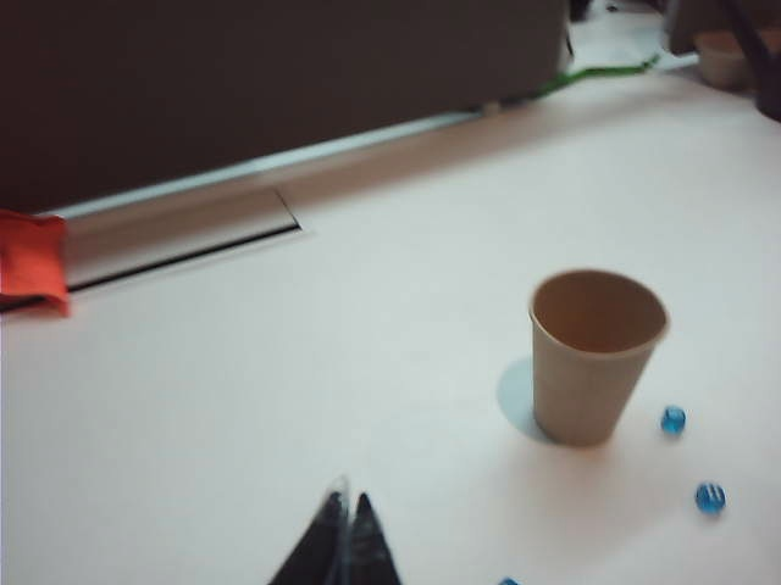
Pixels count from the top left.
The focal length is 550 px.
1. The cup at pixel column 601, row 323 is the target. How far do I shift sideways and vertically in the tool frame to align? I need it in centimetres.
13.3 to the right and 10.7 down
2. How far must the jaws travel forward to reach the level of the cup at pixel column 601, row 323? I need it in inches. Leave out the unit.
9.2
